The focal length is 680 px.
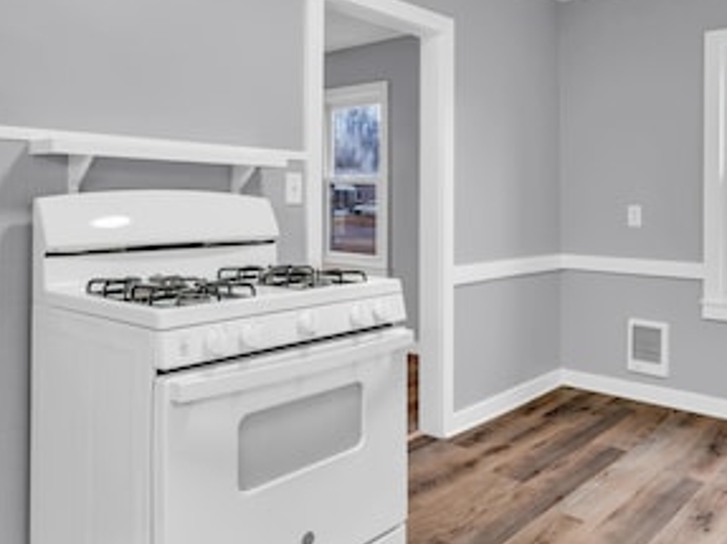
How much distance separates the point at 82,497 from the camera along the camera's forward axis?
1.78m

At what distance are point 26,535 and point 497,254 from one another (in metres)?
2.57

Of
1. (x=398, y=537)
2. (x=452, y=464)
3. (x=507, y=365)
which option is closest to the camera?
(x=398, y=537)

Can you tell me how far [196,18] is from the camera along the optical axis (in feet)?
7.48

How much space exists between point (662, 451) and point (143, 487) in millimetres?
2600

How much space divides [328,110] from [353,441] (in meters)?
4.16

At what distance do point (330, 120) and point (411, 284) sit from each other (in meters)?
1.58

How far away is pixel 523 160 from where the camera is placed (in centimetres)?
391

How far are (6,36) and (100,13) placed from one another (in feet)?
0.95

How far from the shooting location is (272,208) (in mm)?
2517

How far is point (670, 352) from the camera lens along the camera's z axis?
386 centimetres

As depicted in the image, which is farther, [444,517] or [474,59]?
[474,59]

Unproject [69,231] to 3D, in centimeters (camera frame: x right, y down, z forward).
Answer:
(-81, -12, 192)

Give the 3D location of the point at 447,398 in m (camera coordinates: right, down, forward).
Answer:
(0.43, 0.62, 3.50)

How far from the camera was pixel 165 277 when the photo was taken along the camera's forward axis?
1.99m

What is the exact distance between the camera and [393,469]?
2064 mm

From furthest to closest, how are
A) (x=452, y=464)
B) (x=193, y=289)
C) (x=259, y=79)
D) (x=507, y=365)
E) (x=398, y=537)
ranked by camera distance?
(x=507, y=365)
(x=452, y=464)
(x=259, y=79)
(x=398, y=537)
(x=193, y=289)

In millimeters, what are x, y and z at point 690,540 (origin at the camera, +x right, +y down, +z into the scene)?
(1172, 943, 2498)

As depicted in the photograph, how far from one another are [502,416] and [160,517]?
8.49 feet

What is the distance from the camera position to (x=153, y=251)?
2.11 meters

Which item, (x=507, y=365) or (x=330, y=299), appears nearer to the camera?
(x=330, y=299)

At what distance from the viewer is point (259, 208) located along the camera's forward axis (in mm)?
2394

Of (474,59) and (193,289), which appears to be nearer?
(193,289)
